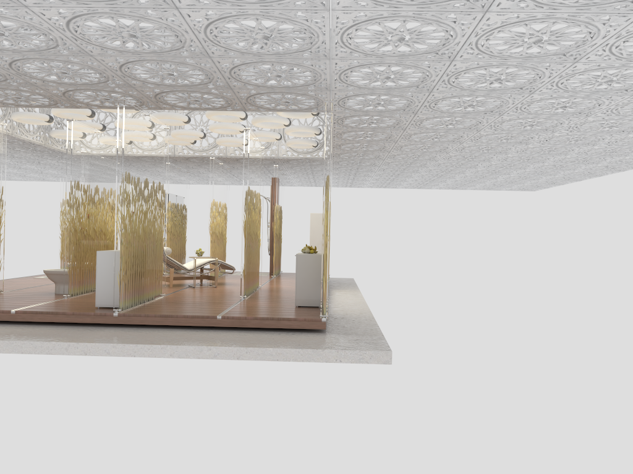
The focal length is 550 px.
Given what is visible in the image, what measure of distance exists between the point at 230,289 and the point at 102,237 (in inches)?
90.3

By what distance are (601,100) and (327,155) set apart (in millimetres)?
6784

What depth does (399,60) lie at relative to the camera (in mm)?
5590

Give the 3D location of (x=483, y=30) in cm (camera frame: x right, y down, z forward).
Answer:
(145, -180, 477)

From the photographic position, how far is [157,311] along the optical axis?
6809 millimetres

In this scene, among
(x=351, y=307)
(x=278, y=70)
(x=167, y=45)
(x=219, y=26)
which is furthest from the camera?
(x=351, y=307)

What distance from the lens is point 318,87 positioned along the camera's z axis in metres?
6.67

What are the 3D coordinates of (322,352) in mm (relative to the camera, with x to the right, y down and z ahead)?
(66, 1170, 5533)

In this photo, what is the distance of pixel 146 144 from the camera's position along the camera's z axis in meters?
7.39

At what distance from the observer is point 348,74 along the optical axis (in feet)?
20.0

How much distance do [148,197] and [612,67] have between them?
19.0 ft

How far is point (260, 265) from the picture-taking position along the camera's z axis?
9935 mm

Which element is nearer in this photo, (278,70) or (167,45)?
(167,45)

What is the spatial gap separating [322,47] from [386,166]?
879 centimetres

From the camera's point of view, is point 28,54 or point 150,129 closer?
point 28,54

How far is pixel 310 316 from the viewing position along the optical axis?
6.63 meters

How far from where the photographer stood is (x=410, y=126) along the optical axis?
8851 mm

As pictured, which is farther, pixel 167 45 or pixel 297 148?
pixel 297 148

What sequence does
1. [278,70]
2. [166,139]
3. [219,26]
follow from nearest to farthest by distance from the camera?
[219,26] < [278,70] < [166,139]

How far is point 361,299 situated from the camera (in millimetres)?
10042

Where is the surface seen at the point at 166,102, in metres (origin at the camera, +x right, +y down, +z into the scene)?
(-2.08, -1.87, 7.60)

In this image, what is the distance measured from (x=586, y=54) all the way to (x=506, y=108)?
87.4 inches

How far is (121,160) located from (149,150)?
2.76ft
